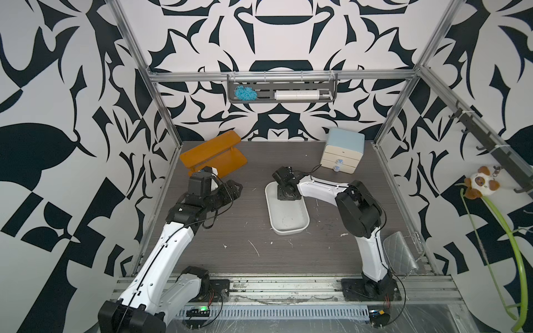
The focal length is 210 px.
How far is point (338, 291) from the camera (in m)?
0.76
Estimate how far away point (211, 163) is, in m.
1.10
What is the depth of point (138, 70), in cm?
90.0
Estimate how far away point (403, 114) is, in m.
1.04
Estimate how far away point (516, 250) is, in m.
0.53
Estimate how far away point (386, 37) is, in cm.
83.8
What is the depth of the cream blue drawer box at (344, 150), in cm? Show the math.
Edges: (338, 171), (349, 130)
Real size ≈ 21.0 cm
Size in pixels = √((349 − 338)² + (171 − 130)²) = 42 px
Depth = focal length × real size / size in pixels = 210 × 21.0 / 42 = 105.0 cm
